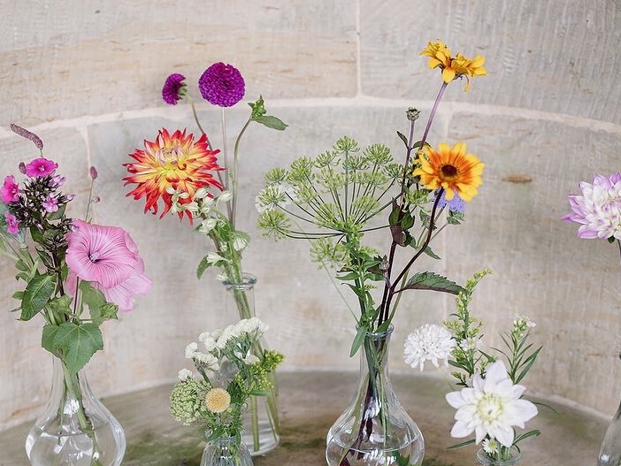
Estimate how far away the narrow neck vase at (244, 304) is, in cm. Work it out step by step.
Edge pixels: (242, 274), (267, 453)
Real size ≈ 27.2 cm
Size in the image = √((267 - 242)² + (453 - 274)²) = 181 px
Focal length ≈ 980 px
Distance = focal length · real size / size in the image = 980 · 27.2 / 181 = 147.3 cm
